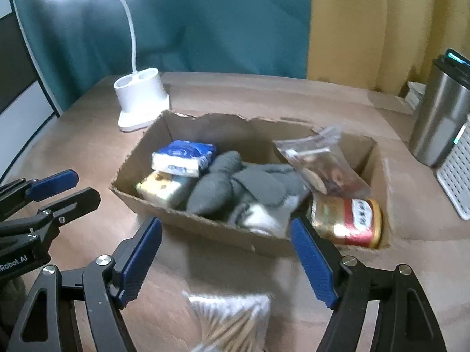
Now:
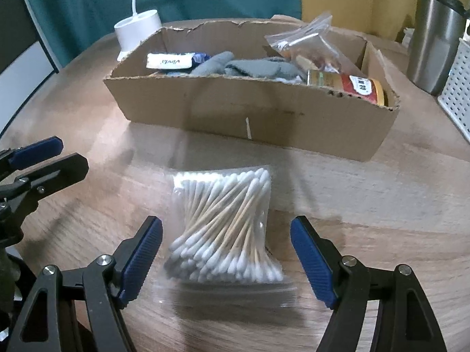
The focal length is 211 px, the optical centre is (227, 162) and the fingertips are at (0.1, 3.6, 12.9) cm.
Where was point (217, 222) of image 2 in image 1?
[228, 339]
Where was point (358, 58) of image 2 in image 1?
[362, 157]
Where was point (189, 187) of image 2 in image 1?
[204, 309]
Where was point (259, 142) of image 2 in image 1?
[262, 255]
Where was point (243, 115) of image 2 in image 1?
[248, 239]
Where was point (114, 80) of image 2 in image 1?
[121, 195]
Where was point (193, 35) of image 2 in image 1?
[198, 123]
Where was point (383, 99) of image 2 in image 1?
[378, 226]
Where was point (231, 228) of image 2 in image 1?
[238, 343]
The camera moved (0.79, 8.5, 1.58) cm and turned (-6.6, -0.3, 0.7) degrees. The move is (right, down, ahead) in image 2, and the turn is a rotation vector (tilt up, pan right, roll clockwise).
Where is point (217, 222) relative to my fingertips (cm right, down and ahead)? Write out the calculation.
In image 1: (228, 339)
Lens distortion: too large to triangulate
Estimated depth ≈ 11.8 cm
Right of the camera ≈ -0.5 cm
Down from the camera ≈ 3.5 cm
From the fingertips = (right, down, depth) - fingertips = (-0.5, 3.5, 11.8) - (0.1, 3.6, 12.9) = (-0.6, -0.1, -1.1) cm
Between the fingers? yes
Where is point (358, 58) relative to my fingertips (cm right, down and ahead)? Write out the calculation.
In image 1: (362, 157)
Lens distortion: too large to triangulate
Estimated depth ≈ 18.0 cm
Right of the camera ≈ 14.7 cm
Down from the camera ≈ -11.6 cm
From the fingertips = (right, down, depth) - fingertips = (14.7, -11.6, 18.0) - (0.1, 3.6, 12.9) = (14.6, -15.2, 5.1) cm
Between the fingers? no
